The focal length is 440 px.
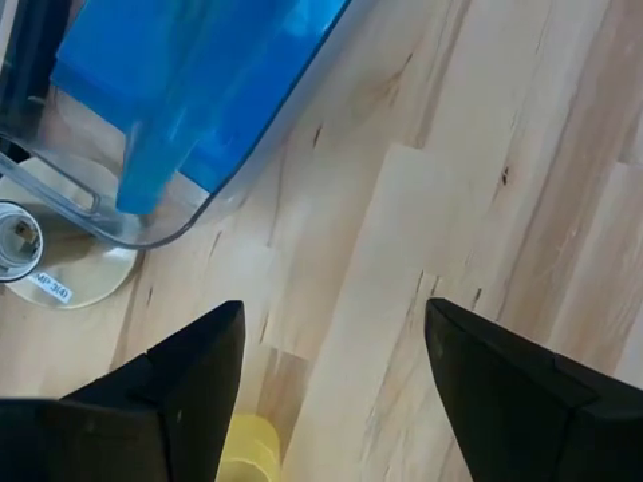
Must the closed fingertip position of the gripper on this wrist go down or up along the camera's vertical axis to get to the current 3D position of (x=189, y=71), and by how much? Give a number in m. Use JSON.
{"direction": "up", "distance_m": 0.110}

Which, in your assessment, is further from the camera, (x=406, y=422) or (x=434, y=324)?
(x=406, y=422)

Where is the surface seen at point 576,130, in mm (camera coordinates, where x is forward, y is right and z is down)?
(270, 154, -67)

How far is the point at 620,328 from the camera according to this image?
0.275m

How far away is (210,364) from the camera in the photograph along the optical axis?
0.257 feet

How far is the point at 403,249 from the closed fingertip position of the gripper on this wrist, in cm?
17.5

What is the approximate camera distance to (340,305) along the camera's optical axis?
11.04 inches

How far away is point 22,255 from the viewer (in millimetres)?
215

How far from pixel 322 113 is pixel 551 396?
238 mm

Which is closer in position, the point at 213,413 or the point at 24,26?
the point at 213,413

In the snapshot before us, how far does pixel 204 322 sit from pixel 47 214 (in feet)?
0.566

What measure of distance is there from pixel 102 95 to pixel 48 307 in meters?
0.149

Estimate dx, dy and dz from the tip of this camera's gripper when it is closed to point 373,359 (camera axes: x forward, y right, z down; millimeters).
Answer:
(172, 29, 56)

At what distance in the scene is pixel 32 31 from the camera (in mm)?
268

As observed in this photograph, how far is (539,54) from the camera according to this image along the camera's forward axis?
0.269m

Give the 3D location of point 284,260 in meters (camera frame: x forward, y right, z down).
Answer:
(0.280, -0.024, 0.013)

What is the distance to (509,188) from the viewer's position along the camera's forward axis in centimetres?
27.3

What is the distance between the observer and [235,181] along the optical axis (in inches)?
10.97

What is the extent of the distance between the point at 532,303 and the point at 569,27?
0.168 m

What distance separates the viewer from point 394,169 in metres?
0.275

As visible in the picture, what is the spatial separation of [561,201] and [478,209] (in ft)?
0.163

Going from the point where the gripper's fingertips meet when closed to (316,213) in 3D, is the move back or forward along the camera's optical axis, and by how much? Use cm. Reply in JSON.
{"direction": "forward", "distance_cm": 16.8}

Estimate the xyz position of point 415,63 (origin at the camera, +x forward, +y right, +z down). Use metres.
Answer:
(0.271, 0.058, -0.110)

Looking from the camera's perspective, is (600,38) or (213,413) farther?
(600,38)

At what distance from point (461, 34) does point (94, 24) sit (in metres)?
0.214
